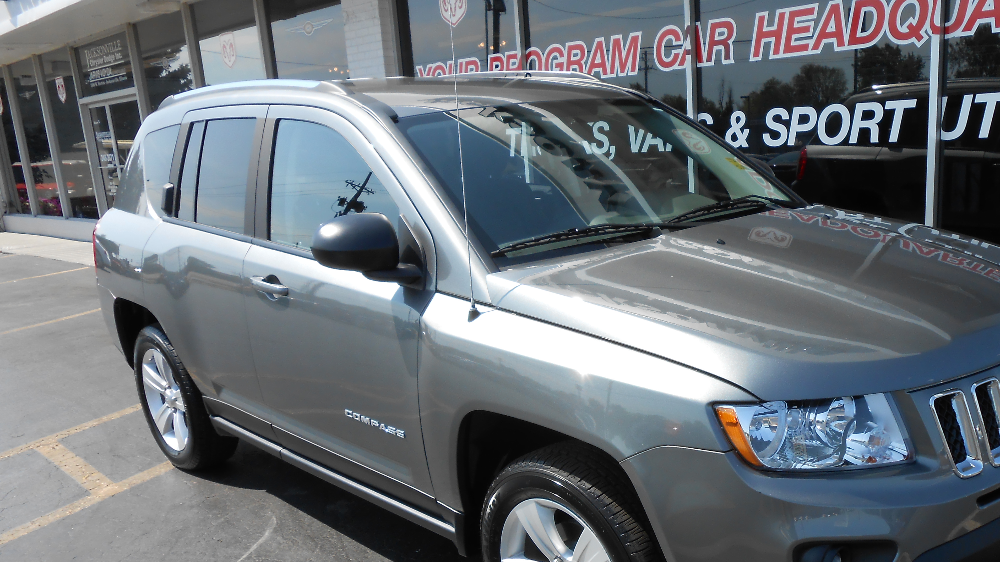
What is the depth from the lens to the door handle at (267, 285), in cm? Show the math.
Edge pixels: (252, 276), (287, 295)
Real size across the view ≈ 13.4 cm
Size in the image = √((287 - 252)² + (295 - 276)²) = 40 px
Focal length ≈ 910 px
Distance from the camera = focal length · real size / size in the image = 910 · 13.4 / 40 = 304.9 cm
